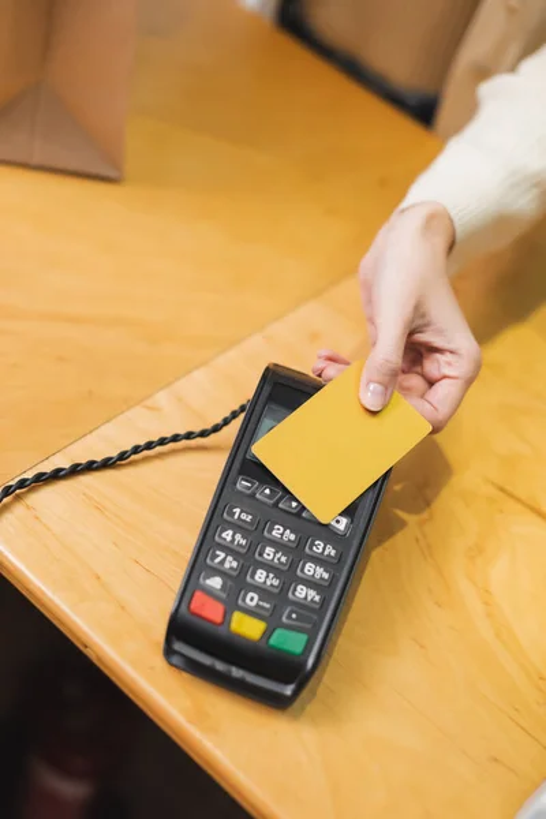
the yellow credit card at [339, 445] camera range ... 66.9 cm
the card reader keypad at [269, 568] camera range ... 64.2 cm
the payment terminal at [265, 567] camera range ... 64.2 cm
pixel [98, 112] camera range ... 83.7 cm
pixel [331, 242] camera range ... 88.3 cm
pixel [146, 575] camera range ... 66.3 cm
